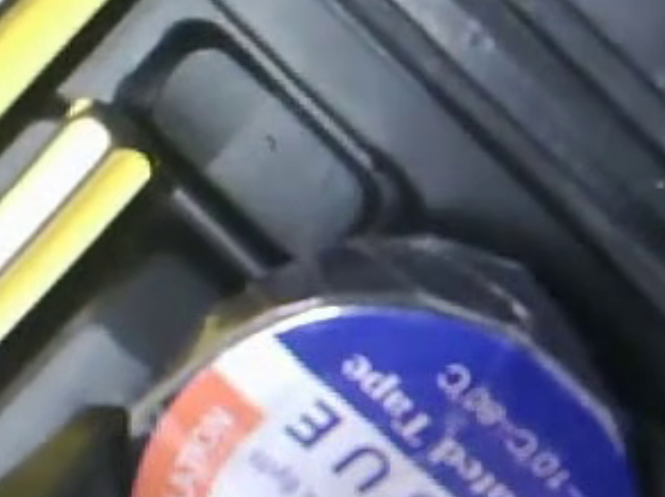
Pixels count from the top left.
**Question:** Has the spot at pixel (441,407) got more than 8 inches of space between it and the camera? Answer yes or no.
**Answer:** No

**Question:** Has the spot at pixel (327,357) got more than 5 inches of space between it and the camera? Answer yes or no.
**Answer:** No

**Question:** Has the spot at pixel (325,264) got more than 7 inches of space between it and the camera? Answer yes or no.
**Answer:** No

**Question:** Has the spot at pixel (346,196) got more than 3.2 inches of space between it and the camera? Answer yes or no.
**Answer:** Yes

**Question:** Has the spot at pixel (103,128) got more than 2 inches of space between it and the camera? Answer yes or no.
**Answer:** Yes

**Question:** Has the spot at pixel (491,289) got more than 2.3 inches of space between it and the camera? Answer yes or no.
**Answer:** Yes

